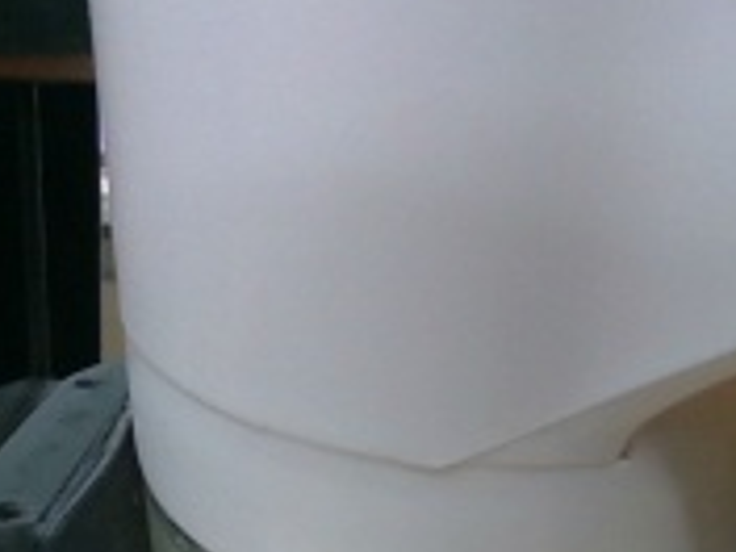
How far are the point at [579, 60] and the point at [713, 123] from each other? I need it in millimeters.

8 millimeters

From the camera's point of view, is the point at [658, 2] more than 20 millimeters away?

Yes.

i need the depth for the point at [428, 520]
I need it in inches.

Looks like 2.4 inches.

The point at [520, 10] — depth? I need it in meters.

It's 0.051 meters away.

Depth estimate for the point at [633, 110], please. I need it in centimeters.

5.1 centimeters from the camera.

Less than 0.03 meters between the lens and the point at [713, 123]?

No.

